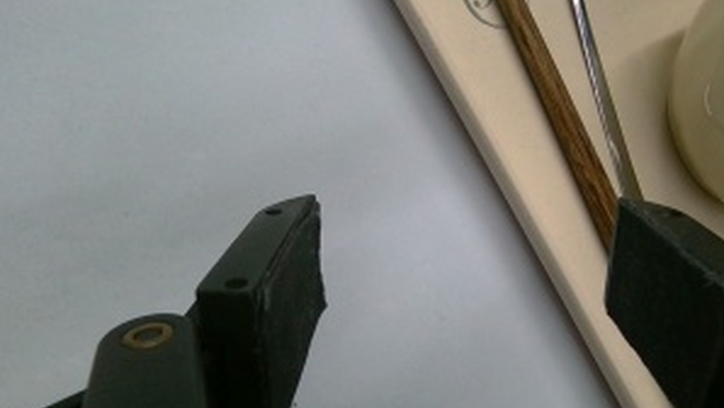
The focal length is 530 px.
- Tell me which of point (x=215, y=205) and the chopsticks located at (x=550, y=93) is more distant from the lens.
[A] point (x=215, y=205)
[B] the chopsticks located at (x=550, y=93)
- [B]
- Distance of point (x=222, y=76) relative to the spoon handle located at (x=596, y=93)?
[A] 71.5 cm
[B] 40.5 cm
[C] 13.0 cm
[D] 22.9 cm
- [C]
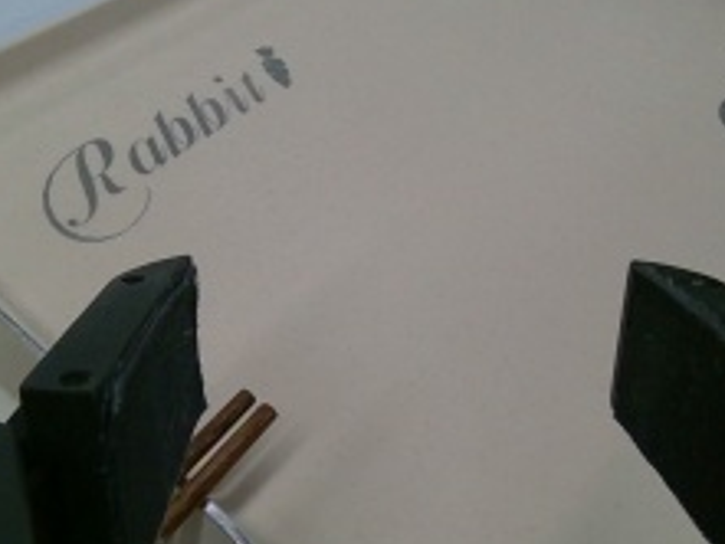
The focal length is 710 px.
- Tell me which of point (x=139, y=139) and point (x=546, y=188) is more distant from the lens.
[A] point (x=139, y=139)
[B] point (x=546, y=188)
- [B]
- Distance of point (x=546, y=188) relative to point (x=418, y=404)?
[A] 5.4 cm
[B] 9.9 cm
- [B]
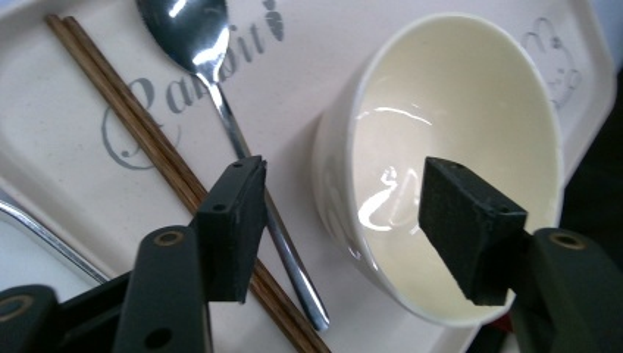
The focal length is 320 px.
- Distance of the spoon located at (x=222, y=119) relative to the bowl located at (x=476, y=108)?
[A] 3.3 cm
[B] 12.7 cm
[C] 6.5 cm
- [B]
